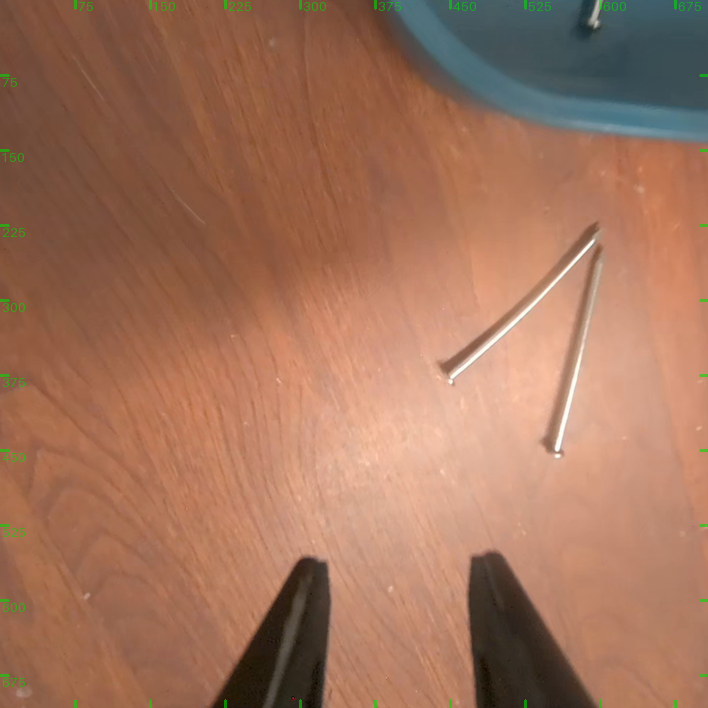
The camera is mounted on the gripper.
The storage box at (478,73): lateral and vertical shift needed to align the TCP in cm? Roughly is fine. Right: 1 cm; up: 8 cm.
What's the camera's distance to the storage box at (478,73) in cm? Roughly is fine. 9 cm.
